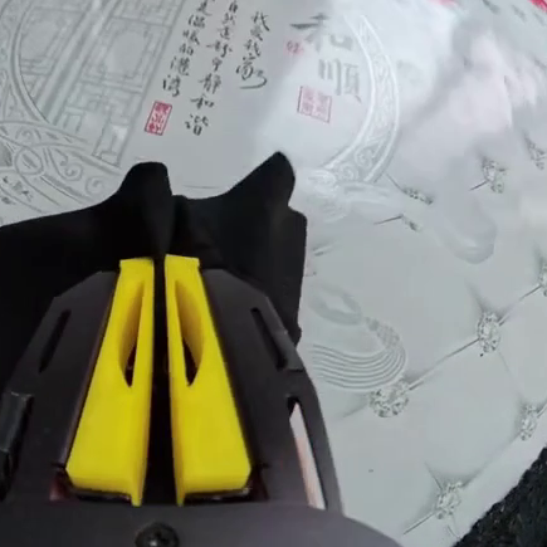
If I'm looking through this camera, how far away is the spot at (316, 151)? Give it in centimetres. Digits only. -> 28.0
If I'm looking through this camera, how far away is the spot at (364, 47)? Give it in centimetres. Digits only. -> 32.7
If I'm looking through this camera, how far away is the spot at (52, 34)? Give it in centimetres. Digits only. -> 22.5
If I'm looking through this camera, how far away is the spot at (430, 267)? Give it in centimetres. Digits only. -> 29.9
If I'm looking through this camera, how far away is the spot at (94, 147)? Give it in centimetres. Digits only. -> 22.3
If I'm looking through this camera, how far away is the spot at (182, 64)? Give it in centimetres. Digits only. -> 25.8
